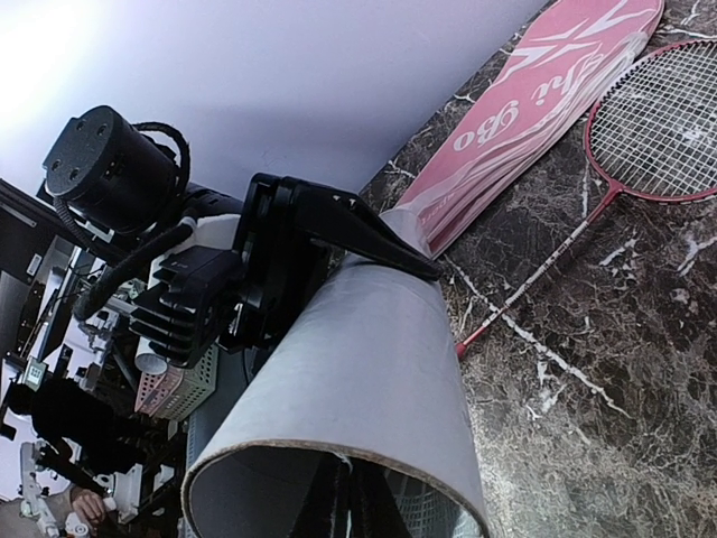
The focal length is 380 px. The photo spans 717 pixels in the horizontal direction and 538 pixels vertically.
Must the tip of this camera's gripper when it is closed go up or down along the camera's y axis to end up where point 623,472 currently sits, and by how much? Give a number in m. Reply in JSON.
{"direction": "down", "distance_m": 0.088}

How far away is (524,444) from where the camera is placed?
0.864ft

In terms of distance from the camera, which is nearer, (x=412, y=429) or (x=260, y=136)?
(x=412, y=429)

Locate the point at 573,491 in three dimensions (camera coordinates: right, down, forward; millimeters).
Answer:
(163, 160, 214)

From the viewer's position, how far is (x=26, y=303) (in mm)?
3329

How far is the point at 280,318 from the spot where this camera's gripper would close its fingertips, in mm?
126

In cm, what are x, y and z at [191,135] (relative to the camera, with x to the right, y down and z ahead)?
(-26.4, -22.7, 58.3)

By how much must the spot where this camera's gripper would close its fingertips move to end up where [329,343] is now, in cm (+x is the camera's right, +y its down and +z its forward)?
(-0.5, -3.2, 0.7)

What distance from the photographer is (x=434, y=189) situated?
0.478 meters

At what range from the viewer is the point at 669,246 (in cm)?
23.4

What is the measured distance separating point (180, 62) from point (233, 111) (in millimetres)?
123

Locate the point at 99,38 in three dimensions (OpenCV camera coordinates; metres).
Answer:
(-0.397, -0.368, 0.446)

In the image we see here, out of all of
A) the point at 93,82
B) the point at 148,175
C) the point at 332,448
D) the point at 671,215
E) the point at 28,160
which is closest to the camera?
the point at 332,448

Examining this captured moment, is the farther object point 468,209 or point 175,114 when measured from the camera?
point 175,114

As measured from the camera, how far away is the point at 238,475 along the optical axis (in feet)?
0.282

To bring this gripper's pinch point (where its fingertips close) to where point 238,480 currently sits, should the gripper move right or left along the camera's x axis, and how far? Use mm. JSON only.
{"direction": "left", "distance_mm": 28}

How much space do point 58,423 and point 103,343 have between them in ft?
3.952

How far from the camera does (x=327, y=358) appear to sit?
9.3cm

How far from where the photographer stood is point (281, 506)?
9.3cm

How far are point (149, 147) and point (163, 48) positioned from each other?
17.71 inches

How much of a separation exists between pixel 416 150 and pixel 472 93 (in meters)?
0.133

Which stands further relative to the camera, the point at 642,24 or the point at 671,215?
the point at 642,24

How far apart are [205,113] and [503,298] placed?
0.526 metres

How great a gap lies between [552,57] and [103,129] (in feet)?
1.737

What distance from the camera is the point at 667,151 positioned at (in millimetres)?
257

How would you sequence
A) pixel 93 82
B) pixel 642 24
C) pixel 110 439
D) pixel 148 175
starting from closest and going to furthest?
pixel 148 175 → pixel 642 24 → pixel 93 82 → pixel 110 439

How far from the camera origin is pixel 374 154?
67.2 cm
